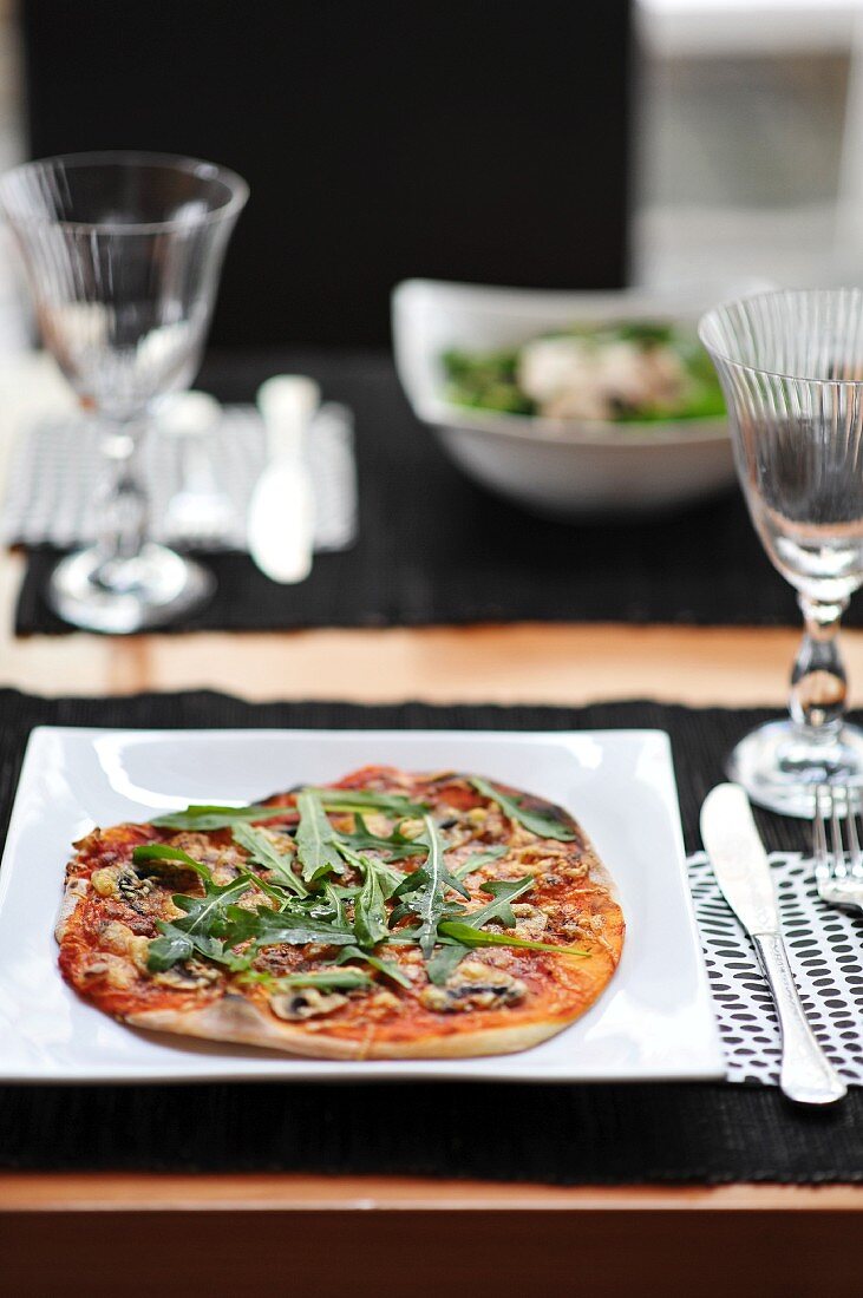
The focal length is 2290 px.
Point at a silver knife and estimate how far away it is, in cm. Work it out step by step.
Location: (766, 937)
Edge pixels: (717, 787), (821, 1103)
Apparent size = sqrt((821 - 717)^2 + (1103 - 787)^2) = 333 px
Real size: about 13.7 cm
Distance from the camera = focal length * real size / apparent size = 2290 * 13.7 / 333 = 94.2 cm
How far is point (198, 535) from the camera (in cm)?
126.1
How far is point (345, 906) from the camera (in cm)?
89.4
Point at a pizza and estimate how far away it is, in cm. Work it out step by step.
Location: (348, 918)
Edge pixels: (56, 930), (620, 913)
Apparent size = sqrt((620 - 56)^2 + (930 - 913)^2) = 564 px
Real size: about 21.9 cm
Distance from the camera = focal length * real size / apparent size = 2290 * 21.9 / 564 = 88.9 cm
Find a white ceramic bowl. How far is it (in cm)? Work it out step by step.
Location: (543, 443)
Edge pixels: (392, 310), (714, 492)
Apparent size = sqrt((714 - 392)^2 + (492 - 310)^2) = 370 px
Real size: about 20.0 cm
Distance from the camera = focal length * real size / apparent size = 2290 * 20.0 / 370 = 123.8 cm
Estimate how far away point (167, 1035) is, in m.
0.842
